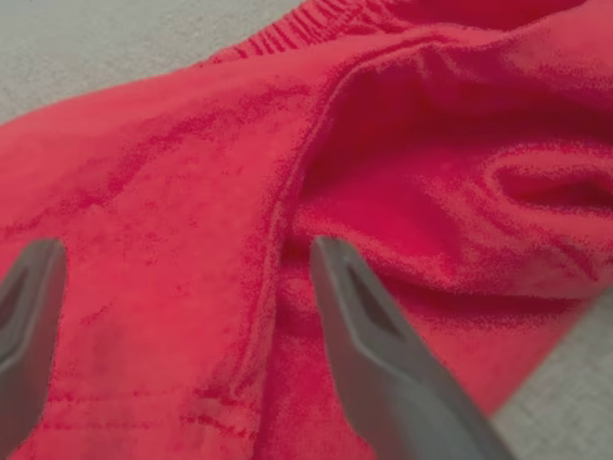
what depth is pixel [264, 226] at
About 4.6 in
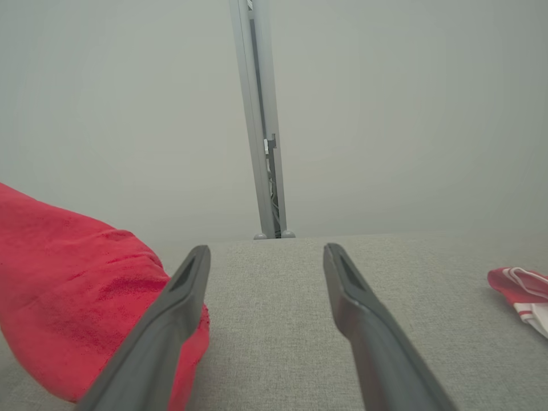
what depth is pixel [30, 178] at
About 31.1 in
